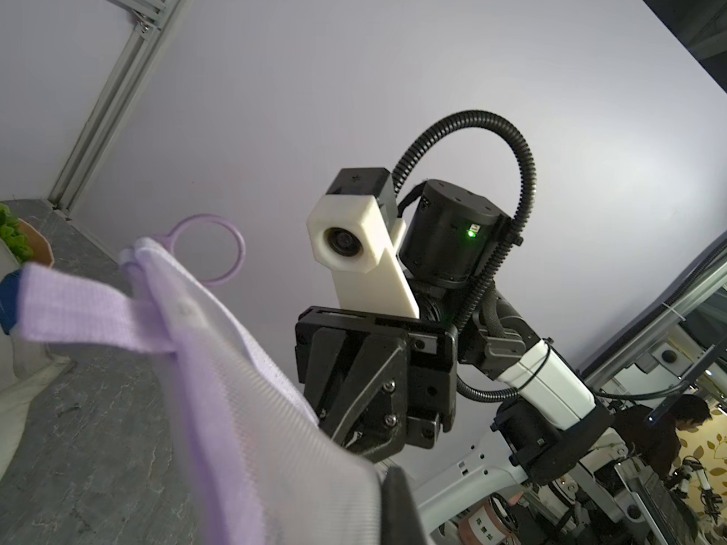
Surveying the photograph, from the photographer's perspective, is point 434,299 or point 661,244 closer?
point 434,299

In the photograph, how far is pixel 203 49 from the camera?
2.223 ft

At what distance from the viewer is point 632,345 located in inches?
27.75

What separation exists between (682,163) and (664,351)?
321 millimetres

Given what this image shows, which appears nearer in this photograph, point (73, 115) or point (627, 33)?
point (627, 33)

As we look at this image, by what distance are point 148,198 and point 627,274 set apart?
0.93 m

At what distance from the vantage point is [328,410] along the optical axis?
16.2 centimetres

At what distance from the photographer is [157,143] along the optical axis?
2.360 ft

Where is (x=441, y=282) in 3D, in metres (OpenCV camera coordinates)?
(0.051, 0.006, 0.246)

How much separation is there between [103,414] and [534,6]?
87.0 centimetres

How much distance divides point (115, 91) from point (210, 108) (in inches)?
6.44

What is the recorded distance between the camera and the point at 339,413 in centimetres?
15.7

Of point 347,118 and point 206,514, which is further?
point 347,118

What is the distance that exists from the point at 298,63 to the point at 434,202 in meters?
0.56

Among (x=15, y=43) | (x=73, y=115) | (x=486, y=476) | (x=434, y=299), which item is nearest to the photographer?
(x=434, y=299)

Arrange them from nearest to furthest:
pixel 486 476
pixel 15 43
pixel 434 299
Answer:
pixel 434 299
pixel 486 476
pixel 15 43

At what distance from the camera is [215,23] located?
2.188 ft

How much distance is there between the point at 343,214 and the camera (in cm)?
15.7

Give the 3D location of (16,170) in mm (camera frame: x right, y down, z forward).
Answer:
(-581, -159, 642)

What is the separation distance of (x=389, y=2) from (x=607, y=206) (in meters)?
0.51

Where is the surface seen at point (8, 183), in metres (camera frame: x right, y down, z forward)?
(-0.597, -0.139, 0.644)

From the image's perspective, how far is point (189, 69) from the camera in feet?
2.25

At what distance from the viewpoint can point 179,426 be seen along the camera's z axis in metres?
0.08
